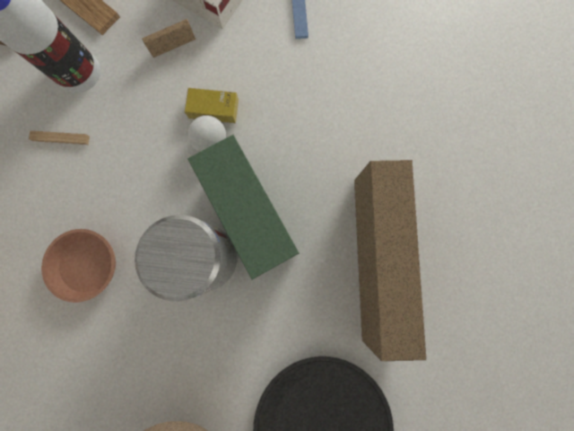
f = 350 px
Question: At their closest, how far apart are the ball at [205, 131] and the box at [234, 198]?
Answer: ~2.1 centimetres

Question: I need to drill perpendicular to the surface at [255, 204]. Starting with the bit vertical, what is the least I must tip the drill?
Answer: ~0 deg

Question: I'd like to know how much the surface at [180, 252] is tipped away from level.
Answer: ~0 deg

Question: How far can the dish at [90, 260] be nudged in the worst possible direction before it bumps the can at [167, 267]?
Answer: ~5.9 centimetres

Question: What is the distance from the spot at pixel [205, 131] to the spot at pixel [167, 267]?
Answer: ~16.1 centimetres

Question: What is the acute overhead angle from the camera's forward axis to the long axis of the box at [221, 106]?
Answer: ~84 deg

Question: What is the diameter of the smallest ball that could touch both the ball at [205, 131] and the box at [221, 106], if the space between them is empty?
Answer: ~0.4 centimetres

